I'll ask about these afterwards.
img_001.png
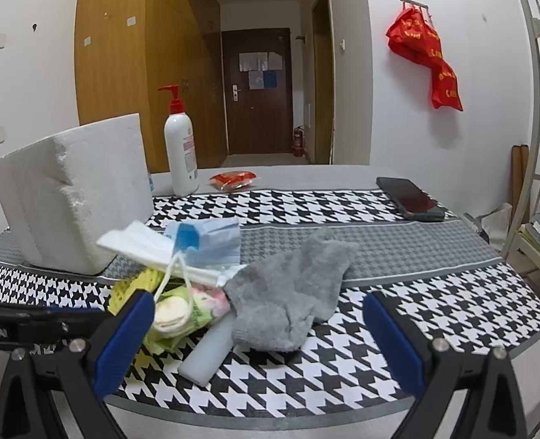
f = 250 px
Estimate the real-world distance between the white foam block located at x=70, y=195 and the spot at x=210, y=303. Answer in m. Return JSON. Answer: {"estimate_m": 0.174}
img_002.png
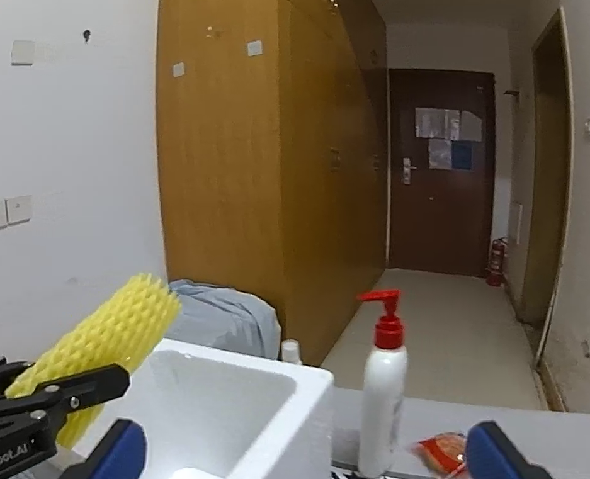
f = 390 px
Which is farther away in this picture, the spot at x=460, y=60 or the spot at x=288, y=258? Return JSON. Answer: {"estimate": "spot at x=460, y=60"}
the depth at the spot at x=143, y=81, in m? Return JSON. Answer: {"estimate_m": 1.492}
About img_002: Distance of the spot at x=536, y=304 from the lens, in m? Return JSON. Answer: {"estimate_m": 2.378}
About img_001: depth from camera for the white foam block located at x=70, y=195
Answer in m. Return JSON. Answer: {"estimate_m": 0.185}
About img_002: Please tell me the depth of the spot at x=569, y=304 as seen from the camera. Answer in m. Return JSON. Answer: {"estimate_m": 1.493}
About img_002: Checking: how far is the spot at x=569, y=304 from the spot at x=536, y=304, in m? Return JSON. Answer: {"estimate_m": 0.999}
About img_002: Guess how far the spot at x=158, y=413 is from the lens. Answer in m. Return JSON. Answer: {"estimate_m": 0.315}
